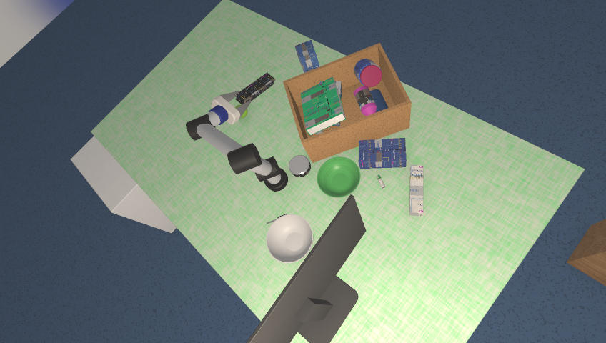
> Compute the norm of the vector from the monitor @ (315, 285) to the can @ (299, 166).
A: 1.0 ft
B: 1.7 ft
B
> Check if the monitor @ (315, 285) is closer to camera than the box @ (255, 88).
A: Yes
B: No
A
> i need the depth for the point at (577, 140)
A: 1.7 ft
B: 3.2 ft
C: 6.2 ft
C
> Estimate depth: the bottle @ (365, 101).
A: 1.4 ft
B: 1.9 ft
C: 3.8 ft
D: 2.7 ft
C
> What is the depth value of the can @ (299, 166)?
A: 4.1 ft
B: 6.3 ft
A
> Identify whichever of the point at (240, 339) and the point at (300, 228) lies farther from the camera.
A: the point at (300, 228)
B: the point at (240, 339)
B
